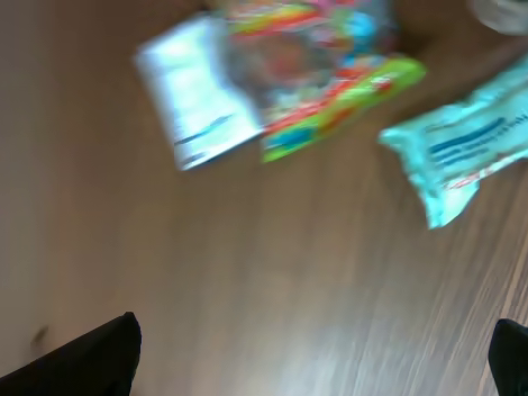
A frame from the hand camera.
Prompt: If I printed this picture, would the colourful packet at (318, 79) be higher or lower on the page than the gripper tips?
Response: higher

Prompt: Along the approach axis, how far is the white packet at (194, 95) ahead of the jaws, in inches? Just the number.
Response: 10.6

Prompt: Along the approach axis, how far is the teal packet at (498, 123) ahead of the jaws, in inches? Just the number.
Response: 6.8

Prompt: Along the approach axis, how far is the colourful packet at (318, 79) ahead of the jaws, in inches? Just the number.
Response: 9.0

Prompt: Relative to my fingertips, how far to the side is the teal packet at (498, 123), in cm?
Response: 12.2 to the right

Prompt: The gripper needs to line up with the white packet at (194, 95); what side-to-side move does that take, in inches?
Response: 4.4 to the left

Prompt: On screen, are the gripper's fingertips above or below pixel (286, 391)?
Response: above

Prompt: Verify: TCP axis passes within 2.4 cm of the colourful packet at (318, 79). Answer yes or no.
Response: no

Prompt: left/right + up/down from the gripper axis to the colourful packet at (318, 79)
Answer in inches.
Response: 0.1 to the right / 1.6 up

